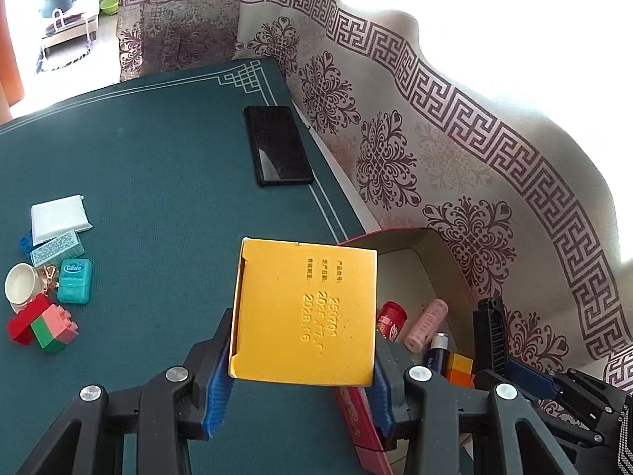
**If the image centre were the origin and the x-axis pointed right, would the teal box at (75, 275)'s x value be positive or negative?**
Negative

**In a list sorted by decreasing x-coordinate, would an object exactly at the image centre come after or before the teal box at (75, 275)?**
Before

